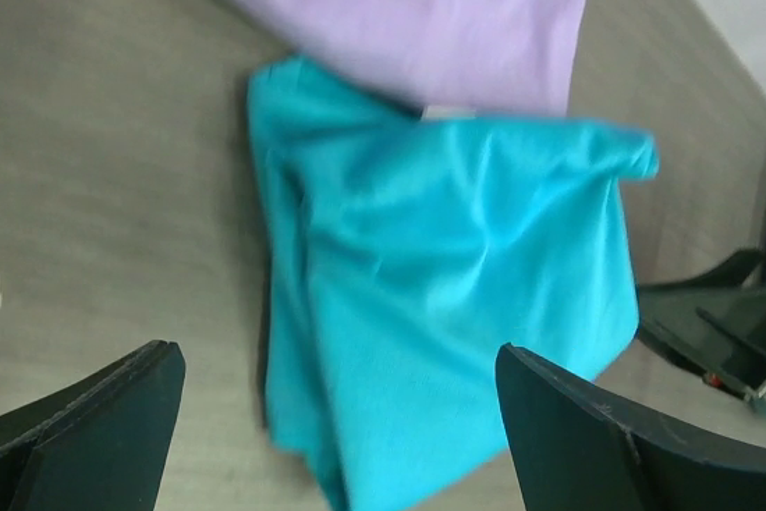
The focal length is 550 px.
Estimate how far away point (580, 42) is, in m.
0.37
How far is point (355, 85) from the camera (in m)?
0.26
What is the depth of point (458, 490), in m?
0.33
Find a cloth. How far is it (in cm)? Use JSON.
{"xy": [435, 242], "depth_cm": 24.2}
